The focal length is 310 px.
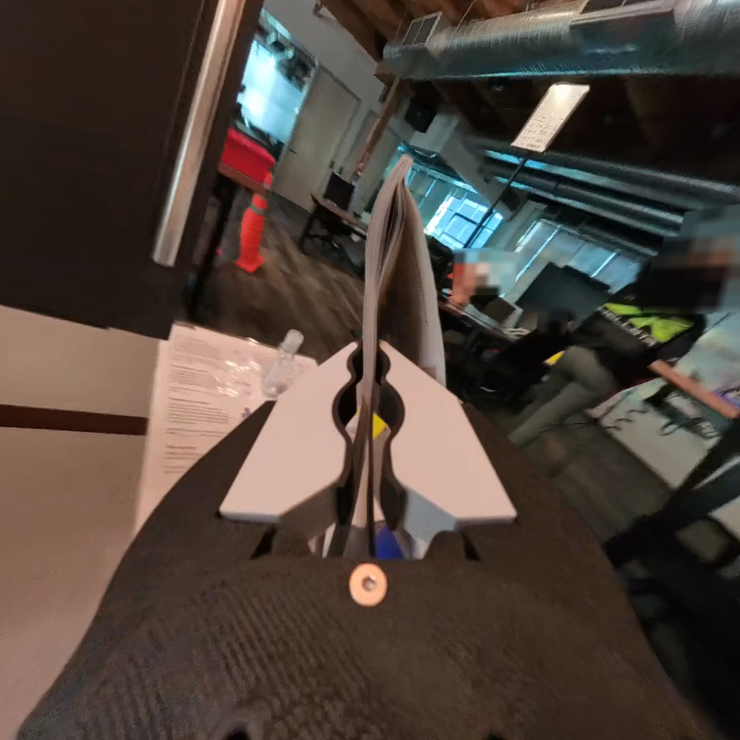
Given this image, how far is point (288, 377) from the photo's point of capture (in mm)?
439

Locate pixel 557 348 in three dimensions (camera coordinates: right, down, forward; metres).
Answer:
(1.210, -0.138, 2.004)

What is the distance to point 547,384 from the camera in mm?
1652

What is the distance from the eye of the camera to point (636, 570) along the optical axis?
1488mm

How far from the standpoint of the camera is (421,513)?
0.228 ft

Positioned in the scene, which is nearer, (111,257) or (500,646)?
(500,646)

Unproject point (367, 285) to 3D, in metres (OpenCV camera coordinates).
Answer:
(-0.001, -0.033, 0.123)

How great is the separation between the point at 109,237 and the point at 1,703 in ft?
0.684

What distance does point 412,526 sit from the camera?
73 millimetres

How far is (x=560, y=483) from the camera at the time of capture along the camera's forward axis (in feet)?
7.827

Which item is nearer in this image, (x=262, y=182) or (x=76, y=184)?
(x=76, y=184)

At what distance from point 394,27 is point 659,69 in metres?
4.053

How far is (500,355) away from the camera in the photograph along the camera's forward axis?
6.453 feet

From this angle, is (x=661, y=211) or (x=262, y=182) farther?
(x=661, y=211)

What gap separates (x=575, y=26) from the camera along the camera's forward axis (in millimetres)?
2176

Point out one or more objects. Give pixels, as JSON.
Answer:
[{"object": "thin paper booklet", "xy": [384, 280]}]

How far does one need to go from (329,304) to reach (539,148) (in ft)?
6.334

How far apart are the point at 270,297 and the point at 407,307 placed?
240.1 centimetres
